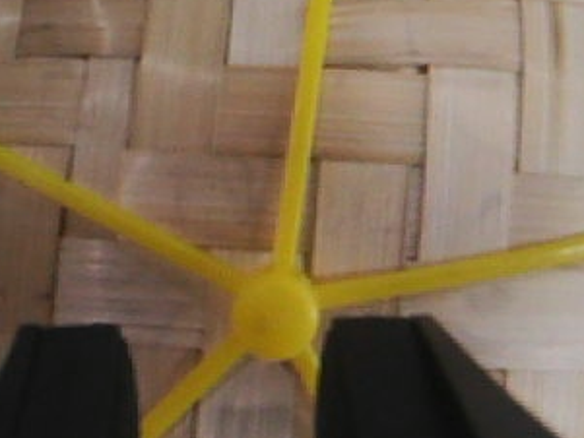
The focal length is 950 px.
Operator: distance camera the surface at <478, 299>
(in meters) Digits only.
Robot: 0.169
Operator: How far is the surface at <497, 276> located from the surface at <394, 380>, in meters? Digits only.
Robot: 0.068
Operator: What distance separates the surface at <253, 22> from the camera, in meters? Digits only.
Robot: 0.168
Operator: Give me the range from the camera to the surface at <497, 276>. (in meters) Digits only.
Robot: 0.169
Operator: Estimate depth: the surface at <377, 86>. (in meters) Digits only.
Robot: 0.167
